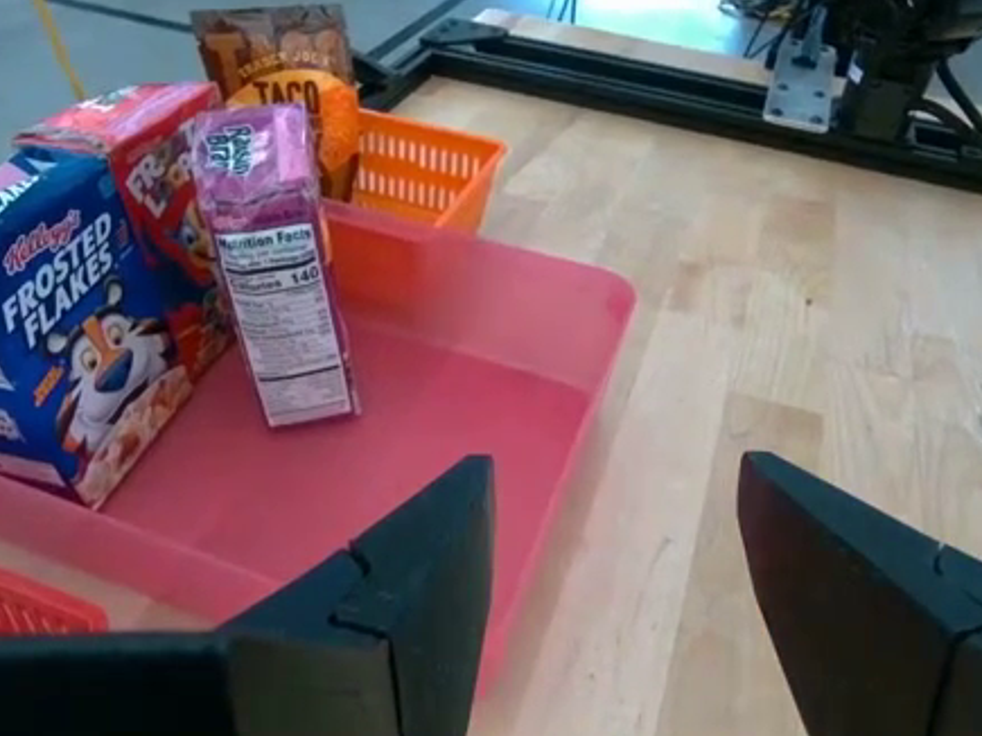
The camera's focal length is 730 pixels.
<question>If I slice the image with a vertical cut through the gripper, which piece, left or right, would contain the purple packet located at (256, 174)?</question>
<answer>left</answer>
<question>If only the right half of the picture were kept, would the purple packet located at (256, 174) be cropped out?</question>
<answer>yes</answer>
